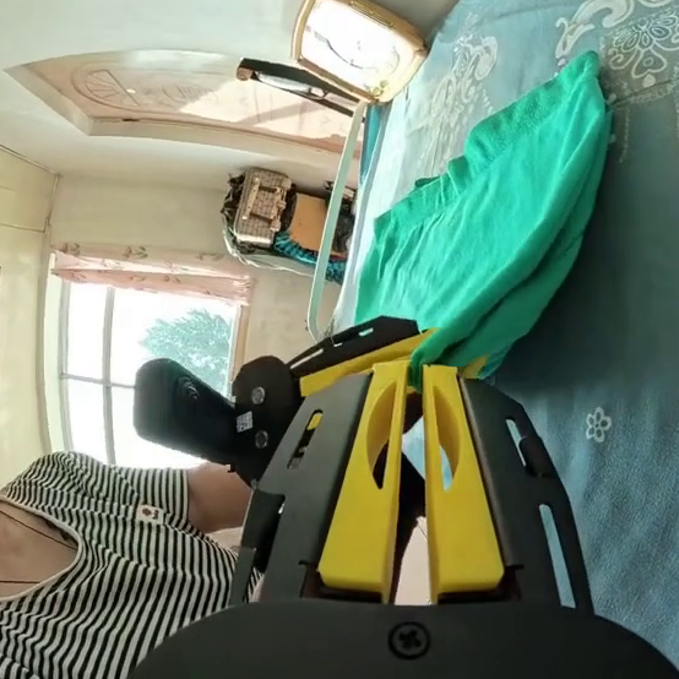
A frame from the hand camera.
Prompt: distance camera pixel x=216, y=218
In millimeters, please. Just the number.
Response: 2917

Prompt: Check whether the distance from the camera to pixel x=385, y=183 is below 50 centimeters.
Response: No

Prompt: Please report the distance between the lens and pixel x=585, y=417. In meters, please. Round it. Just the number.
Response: 0.20

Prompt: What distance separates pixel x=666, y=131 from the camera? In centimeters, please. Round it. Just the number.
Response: 15

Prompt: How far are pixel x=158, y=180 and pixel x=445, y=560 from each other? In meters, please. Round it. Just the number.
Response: 3.47

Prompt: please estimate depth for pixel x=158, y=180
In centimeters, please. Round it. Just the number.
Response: 273

